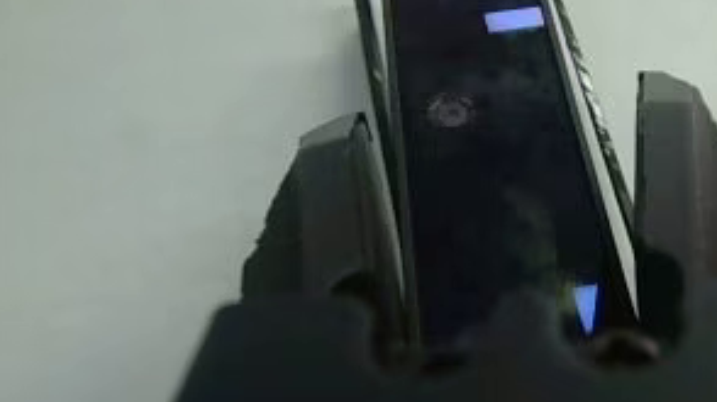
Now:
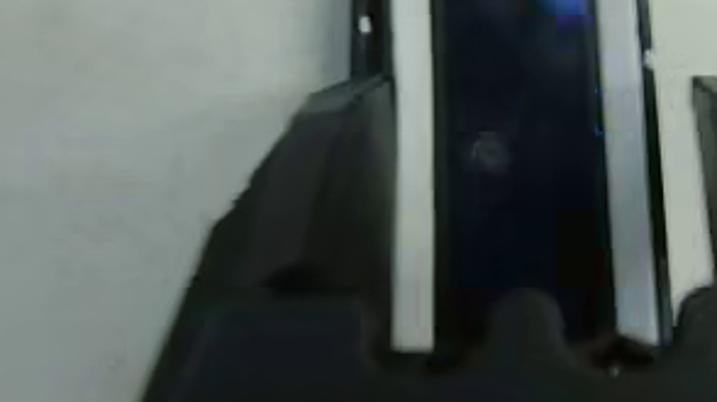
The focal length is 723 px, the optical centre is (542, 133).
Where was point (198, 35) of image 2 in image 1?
[246, 138]
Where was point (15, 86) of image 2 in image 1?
[119, 198]
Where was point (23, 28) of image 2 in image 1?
[120, 158]
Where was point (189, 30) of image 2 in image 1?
[239, 136]
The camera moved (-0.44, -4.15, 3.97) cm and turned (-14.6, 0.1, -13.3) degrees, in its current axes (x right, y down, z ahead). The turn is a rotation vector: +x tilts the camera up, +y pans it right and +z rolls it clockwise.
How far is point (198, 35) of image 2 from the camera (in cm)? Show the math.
Same point in image 1: (246, 138)
Lens distortion: small
Without the rotation = (246, 138) rotated by (14.6, -0.1, 13.3) degrees = (261, -121)
Shift in y = -121 - 35 = -156 px
Pixels from centre = -121 - 133 = -254 px
Depth = (focal length · move down - pixels from centre · move ahead) / shift = (723 · (-4.15) - (-254) · 3.97) / (-156) = (-3000.45 - (-1008.38)) / (-156) = -1992.07 / (-156) = 12.8 cm
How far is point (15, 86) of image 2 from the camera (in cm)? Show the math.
Same point in image 1: (119, 198)
Lens distortion: small
Without the rotation = (119, 198) rotated by (14.6, -0.1, 13.3) degrees = (124, -89)
Shift in y = -89 - 86 = -175 px
Pixels from centre = -89 - 133 = -222 px
Depth = (focal length · move down - pixels from centre · move ahead) / shift = (723 · (-4.15) - (-222) · 3.97) / (-175) = (-3000.45 - (-881.34)) / (-175) = -2119.11 / (-175) = 12.1 cm
